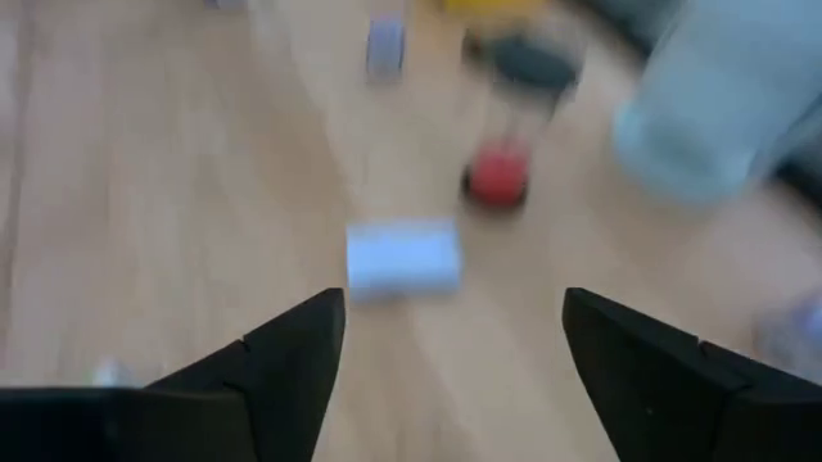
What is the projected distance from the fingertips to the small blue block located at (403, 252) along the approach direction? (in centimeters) 11.8 cm
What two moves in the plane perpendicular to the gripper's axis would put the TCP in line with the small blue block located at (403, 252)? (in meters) 0.015 m left / 0.036 m down
